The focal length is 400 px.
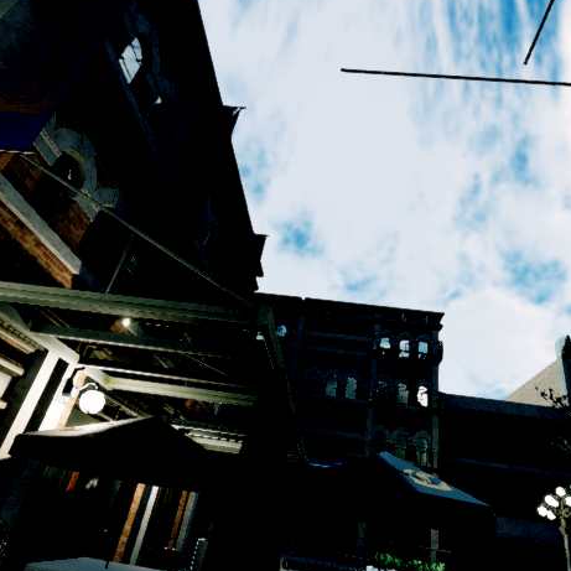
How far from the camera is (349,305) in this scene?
21116 mm

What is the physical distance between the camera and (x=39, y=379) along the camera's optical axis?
17.4 ft

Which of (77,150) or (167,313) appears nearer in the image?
(167,313)

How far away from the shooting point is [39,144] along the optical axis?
5.09 meters

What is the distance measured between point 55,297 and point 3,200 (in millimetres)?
1570

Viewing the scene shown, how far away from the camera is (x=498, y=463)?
18.1 metres

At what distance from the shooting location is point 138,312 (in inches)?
147

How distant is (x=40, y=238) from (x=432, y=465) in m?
15.8

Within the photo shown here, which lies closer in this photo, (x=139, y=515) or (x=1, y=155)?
(x=1, y=155)

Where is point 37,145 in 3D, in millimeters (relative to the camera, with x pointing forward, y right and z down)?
(5075, -2868, -1588)

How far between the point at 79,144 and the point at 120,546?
714 centimetres

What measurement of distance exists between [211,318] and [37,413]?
10.8 ft

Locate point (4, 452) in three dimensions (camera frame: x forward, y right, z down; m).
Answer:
(4.82, -3.31, 2.02)

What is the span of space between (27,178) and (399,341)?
17898 mm

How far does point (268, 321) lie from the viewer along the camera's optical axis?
345cm

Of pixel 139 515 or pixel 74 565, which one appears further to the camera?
pixel 139 515

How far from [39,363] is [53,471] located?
1813mm

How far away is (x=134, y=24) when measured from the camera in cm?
677

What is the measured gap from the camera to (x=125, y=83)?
6.57 meters

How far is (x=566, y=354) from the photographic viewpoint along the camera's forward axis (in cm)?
2194

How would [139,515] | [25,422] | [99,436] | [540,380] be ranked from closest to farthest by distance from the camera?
[99,436], [25,422], [139,515], [540,380]

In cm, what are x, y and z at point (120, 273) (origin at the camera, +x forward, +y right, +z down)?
(663, -260, -14)

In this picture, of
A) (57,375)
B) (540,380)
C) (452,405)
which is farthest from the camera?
(540,380)
